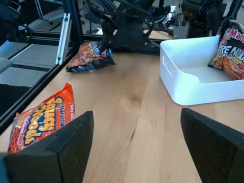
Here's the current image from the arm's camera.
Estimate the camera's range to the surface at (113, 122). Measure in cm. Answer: 30.3
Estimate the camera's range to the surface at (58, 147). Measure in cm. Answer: 6.0
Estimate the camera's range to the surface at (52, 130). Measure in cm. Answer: 21.9
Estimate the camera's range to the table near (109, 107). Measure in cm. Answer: 33.3
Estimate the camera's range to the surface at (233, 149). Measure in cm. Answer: 6.2
